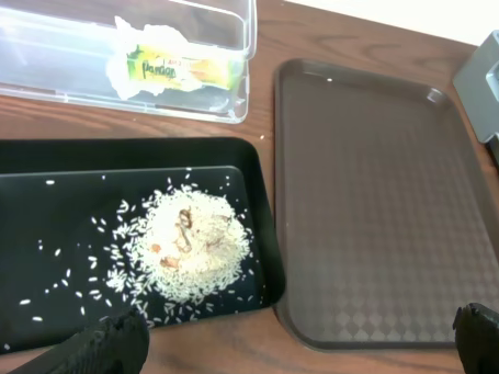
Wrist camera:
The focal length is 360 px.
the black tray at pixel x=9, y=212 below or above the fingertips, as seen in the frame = above
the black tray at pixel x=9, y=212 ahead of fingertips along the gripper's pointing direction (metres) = 0.216
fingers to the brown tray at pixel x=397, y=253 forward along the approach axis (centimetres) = 27.4
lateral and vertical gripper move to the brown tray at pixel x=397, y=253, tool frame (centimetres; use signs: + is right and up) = 11.5, -16.8
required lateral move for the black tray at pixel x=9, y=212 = left
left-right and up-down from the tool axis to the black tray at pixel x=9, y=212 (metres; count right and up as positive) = -0.268, -0.083
